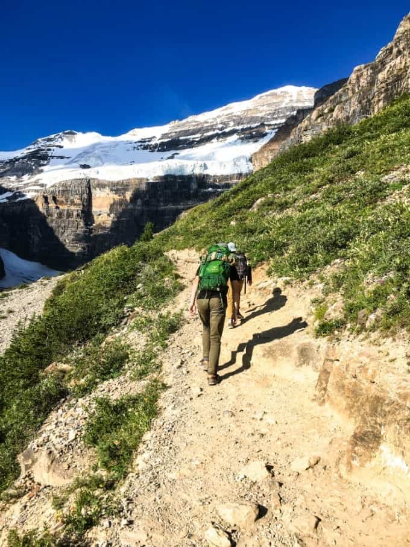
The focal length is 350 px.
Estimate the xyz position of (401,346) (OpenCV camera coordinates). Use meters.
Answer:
(2.93, 1.09, 5.23)

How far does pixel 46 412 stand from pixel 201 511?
543 cm

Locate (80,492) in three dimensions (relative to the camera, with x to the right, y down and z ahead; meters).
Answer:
(-1.72, 3.03, 4.84)

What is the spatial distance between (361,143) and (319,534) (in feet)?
70.0

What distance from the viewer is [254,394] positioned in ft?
20.8

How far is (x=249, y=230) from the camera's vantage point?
15.9 m

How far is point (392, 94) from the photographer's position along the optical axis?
27.5 meters

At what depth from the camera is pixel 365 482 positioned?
13.2 feet

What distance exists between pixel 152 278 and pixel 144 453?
32.9 feet

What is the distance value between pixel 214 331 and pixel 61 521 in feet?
12.4

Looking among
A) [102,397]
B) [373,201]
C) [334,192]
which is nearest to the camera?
[102,397]

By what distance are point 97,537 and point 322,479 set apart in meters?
2.73

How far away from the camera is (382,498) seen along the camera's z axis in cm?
381

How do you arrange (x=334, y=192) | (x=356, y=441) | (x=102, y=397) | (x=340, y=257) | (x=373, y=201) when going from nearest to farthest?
(x=356, y=441) < (x=102, y=397) < (x=340, y=257) < (x=373, y=201) < (x=334, y=192)

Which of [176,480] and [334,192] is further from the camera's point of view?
[334,192]

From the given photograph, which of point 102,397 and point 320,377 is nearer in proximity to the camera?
point 320,377

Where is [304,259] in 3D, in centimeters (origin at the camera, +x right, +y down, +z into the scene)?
(292, -43, 1031)

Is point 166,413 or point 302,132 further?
point 302,132

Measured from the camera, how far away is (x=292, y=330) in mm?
7801

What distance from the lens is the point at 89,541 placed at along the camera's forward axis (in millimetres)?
4047

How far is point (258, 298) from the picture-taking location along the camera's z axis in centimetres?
1053

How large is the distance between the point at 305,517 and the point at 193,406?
2.84m

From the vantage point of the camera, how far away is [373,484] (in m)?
3.96
